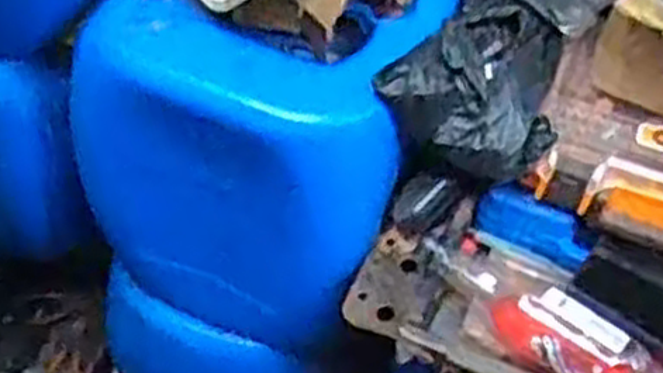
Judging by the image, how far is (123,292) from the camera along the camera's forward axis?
116.9 centimetres

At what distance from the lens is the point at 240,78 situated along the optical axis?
0.82 m

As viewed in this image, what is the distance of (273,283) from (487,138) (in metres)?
0.31

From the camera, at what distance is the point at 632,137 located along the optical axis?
837 millimetres

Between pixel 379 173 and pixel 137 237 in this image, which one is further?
pixel 137 237

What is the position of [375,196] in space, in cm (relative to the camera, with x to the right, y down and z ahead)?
(3.8, 0.9, 90.5)

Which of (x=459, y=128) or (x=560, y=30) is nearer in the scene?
(x=459, y=128)

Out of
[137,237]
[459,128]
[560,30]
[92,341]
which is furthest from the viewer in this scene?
[92,341]

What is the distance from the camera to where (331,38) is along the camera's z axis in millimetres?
861

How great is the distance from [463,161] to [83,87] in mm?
332

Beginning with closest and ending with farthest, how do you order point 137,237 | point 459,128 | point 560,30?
point 459,128
point 560,30
point 137,237

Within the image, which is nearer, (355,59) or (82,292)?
(355,59)

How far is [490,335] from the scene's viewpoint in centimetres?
85.5

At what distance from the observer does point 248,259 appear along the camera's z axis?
3.277ft

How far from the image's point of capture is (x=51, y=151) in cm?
99.3

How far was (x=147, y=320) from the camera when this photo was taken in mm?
1170

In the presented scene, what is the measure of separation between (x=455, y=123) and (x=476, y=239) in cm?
13.7

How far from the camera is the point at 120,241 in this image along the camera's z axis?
104.8 cm

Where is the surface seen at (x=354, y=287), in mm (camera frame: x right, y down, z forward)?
(20, 89, 897)

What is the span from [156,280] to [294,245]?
0.21 metres

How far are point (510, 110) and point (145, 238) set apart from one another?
40.6cm

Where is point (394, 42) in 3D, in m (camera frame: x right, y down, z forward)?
(0.051, -0.117, 0.848)

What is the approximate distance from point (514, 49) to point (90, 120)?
14.56 inches
